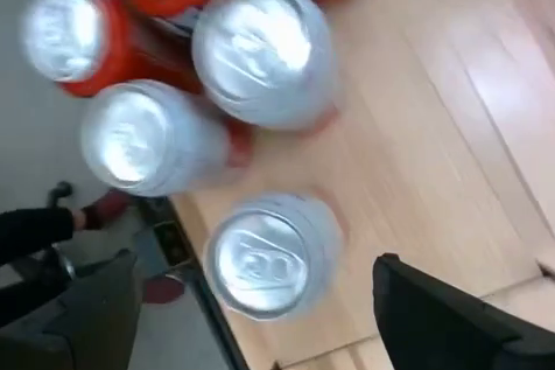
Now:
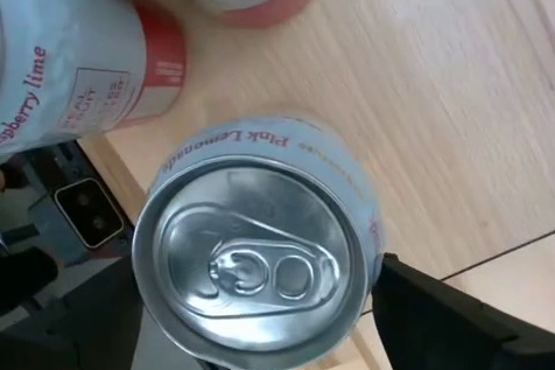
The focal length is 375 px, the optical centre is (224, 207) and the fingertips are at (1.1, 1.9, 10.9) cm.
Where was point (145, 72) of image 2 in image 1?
[227, 160]
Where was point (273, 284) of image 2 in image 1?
[271, 272]
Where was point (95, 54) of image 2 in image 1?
[203, 153]
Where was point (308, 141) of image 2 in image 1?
[300, 209]
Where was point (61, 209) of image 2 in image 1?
[155, 238]
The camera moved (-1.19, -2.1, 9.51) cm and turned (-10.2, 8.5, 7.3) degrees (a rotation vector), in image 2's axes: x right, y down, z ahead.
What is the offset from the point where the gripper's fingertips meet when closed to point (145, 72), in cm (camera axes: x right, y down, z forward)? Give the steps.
Match in image 1: (227, 160)
Lens distortion: small
Corrected for the turn = (227, 160) rotated by (10.2, -8.5, -7.3) degrees = (159, 93)
Parallax in y = 93 - 72 = 21 px
Pixels from centre = 93 - 207 = -114 px
Depth = (focal length · move down - pixels from centre · move ahead) / parallax = (375 · (-2.1) - (-114) · 9.51) / 21 = (-787.5 - (-1084.14)) / 21 = 296.64 / 21 = 14.1 cm
Right of the camera = (x - centre x) · depth / focal length = (145 - 224) · 14.1 / 375 = -3.0 cm
Down from the camera = (y - centre y) · depth / focal length = (72 - 207) · 14.1 / 375 = -5.1 cm
Offset = (right, down, depth) - fingertips = (-3.0, -5.1, 14.1) - (1.1, 1.9, 10.9) = (-4.1, -7.0, 3.2) cm
Would closing now pinch that exact spot? no
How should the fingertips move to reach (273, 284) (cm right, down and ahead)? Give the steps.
Match in image 1: (271, 272)
Lens distortion: small
Corrected for the turn = (271, 272) rotated by (10.2, -8.5, -7.3) degrees = (218, 202)
Parallax in y = 202 - 284 = -82 px
Pixels from centre = 202 - 207 = -5 px
Depth = (focal length · move down - pixels from centre · move ahead) / parallax = (375 · (-2.1) - (-5) · 9.51) / (-82) = (-787.5 - (-47.55)) / (-82) = -739.95 / (-82) = 9.0 cm
Right of the camera = (x - centre x) · depth / focal length = (273 - 224) · 9.0 / 375 = 1.2 cm
Down from the camera = (y - centre y) · depth / focal length = (284 - 207) · 9.0 / 375 = 1.8 cm
Offset = (right, down, depth) - fingertips = (1.2, 1.8, 9.0) - (1.1, 1.9, 10.9) = (0.1, -0.1, -1.9) cm
Would closing now pinch that exact spot? yes
